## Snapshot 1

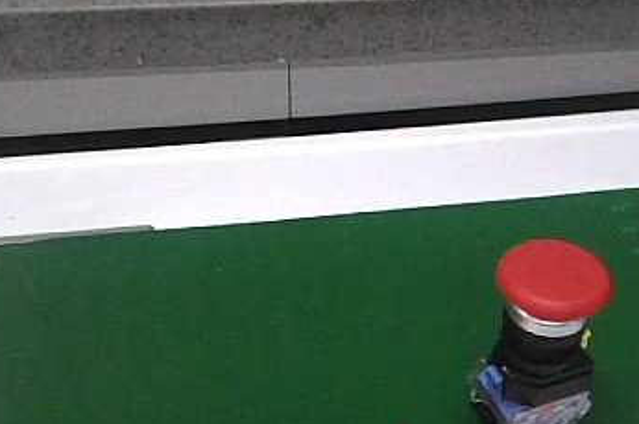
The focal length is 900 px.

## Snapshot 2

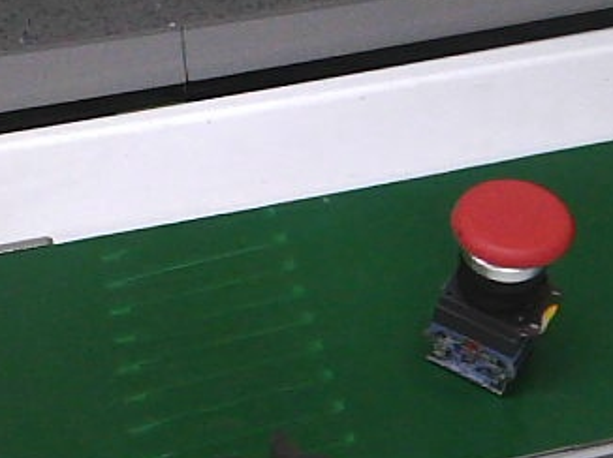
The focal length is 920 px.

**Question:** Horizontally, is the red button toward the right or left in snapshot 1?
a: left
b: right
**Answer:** b

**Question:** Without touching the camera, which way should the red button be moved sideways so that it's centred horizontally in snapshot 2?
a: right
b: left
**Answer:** b

